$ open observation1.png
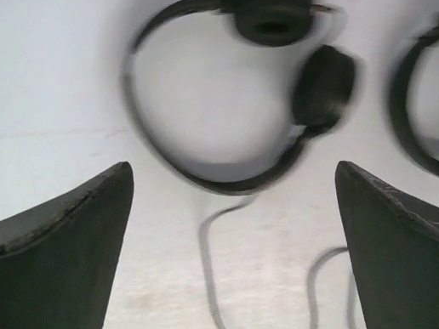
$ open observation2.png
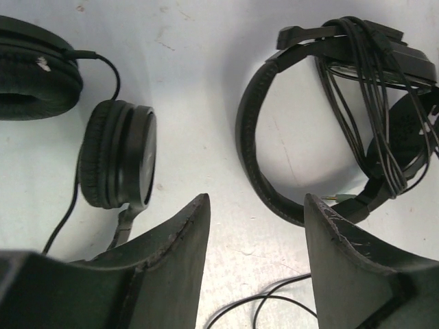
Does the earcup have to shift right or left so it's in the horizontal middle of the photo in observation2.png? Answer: right
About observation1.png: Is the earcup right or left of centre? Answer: right
